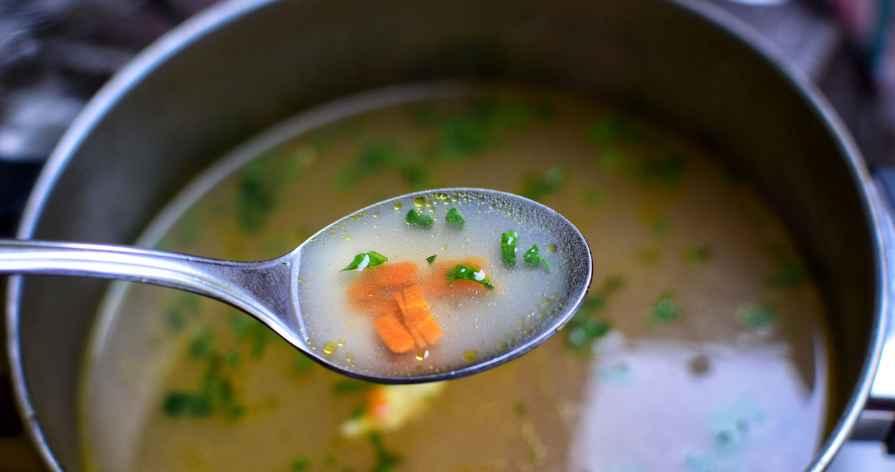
What's the camera's distance to the diced carrot piece at (x=418, y=316)? Measure in millimeters. A rough figure will do.
Answer: 172mm.
In three-dimensional space, how far apart are the surface at (x=504, y=394) and the soup in spoon at (x=438, y=281)? Measure in millimeters. A rough figure will do.
Answer: 52mm.
Measure the surface at (x=126, y=320) to the diced carrot piece at (x=418, y=316), straight line. Measure in millimeters. A rough figure will do.
Answer: 105mm.
need distance the surface at (x=228, y=393) to the surface at (x=203, y=380)
Measure in millimeters. A rough figure will do.
Answer: 8mm.
